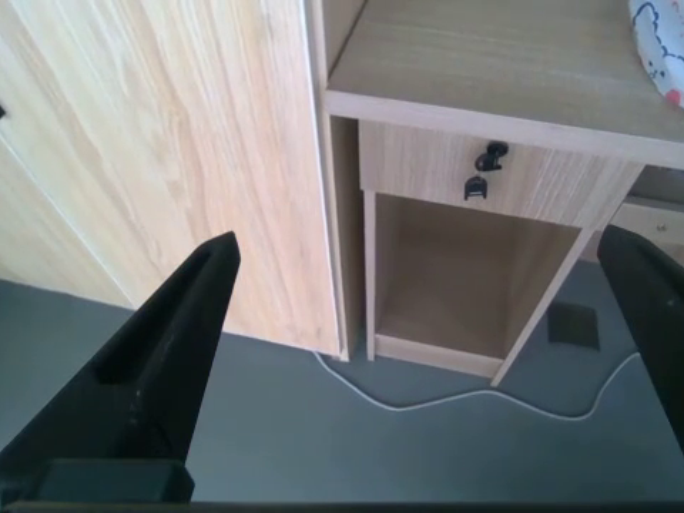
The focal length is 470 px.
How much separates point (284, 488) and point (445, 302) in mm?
464

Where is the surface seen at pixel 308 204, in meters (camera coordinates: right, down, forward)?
(-0.041, -0.063, 0.589)

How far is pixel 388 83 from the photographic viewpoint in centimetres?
45.5

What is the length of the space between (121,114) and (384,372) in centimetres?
69.0

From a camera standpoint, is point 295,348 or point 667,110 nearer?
point 667,110

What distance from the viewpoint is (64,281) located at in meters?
0.942

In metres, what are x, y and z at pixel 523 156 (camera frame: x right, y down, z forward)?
(0.185, -0.102, 0.468)

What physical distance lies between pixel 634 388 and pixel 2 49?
1188mm

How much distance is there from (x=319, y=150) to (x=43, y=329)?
0.880 meters

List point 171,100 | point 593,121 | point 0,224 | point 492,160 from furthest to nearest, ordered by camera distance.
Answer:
point 0,224
point 171,100
point 492,160
point 593,121

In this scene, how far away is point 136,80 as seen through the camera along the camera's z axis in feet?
1.633

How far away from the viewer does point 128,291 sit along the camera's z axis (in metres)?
0.899

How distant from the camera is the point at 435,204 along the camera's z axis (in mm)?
1086

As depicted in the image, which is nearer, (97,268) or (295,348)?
(97,268)

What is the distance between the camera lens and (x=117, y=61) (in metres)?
0.484

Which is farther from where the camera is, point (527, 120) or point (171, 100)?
point (171, 100)

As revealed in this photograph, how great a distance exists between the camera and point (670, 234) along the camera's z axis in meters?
0.508

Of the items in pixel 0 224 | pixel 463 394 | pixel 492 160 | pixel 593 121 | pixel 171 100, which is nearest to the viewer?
pixel 593 121

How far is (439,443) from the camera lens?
2.950 ft

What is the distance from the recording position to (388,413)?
935mm

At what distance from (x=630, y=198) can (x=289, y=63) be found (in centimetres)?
38.2

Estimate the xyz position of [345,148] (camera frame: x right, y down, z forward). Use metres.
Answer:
(0.004, -0.127, 0.562)

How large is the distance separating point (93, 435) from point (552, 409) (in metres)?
1.026
